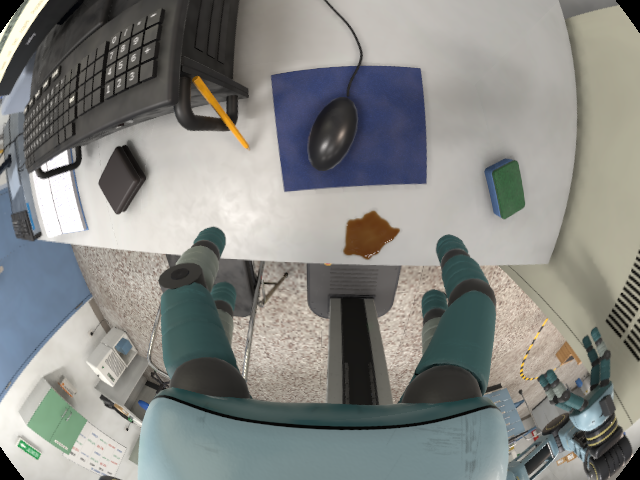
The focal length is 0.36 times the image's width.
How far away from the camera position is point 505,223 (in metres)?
0.35

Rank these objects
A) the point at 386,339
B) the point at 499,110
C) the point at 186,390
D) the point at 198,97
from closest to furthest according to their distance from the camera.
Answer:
1. the point at 186,390
2. the point at 198,97
3. the point at 499,110
4. the point at 386,339

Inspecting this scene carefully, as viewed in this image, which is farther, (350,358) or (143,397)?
(143,397)

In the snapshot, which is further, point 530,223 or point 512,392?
point 512,392

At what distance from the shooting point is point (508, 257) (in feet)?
1.25

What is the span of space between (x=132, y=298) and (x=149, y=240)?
1.88 metres

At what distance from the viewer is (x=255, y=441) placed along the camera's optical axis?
0.02m

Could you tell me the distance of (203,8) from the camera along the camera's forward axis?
0.15 m

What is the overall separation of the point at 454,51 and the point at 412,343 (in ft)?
5.87

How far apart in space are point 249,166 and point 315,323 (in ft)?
4.40

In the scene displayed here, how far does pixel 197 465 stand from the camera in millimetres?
18

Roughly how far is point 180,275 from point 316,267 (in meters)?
0.96

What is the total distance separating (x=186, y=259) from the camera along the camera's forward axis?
82 mm

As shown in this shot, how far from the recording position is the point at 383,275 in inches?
40.20

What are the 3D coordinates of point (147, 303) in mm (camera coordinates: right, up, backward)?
(-1532, -564, -1582)

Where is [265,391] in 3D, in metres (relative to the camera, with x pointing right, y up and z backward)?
(-0.566, -1.572, -1.977)

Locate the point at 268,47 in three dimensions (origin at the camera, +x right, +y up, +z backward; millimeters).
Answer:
(-79, 297, -260)

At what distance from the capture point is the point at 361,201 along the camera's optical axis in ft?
1.17

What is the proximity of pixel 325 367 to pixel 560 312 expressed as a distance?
5.687 feet

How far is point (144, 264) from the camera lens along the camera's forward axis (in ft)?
4.60

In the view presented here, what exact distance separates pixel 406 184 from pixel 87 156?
28.58 inches

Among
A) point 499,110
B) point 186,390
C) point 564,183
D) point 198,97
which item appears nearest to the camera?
point 186,390
